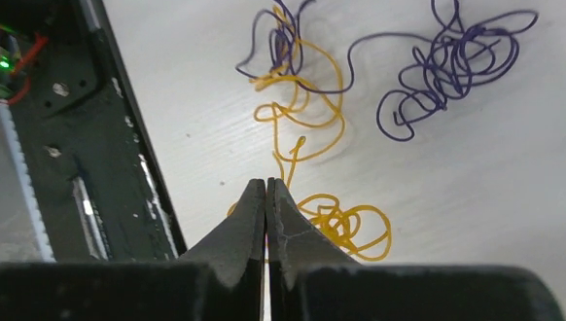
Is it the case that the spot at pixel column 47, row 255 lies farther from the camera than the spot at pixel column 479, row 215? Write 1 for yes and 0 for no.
1

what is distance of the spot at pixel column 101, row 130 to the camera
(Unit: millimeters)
Roughly 341 millimetres.

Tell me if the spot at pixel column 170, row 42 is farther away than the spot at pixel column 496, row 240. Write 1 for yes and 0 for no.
1

